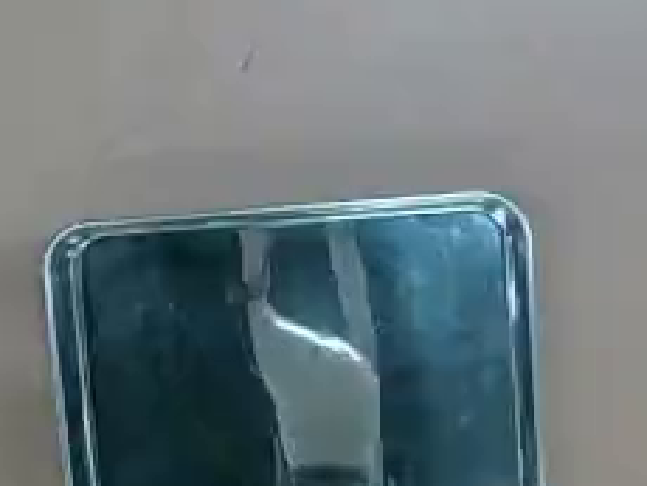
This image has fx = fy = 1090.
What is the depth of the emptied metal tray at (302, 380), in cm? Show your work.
True size ≈ 26.3 cm
Edge pixels: (60, 404), (532, 368)
Size in pixels = √((532 − 60)² + (404 − 368)²) = 473 px
Depth = focal length × true size / size in pixels = 1090 × 26.3 / 473 = 60.6 cm
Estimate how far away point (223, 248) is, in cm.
59.9
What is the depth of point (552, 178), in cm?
60.8
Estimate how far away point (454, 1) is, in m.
0.599
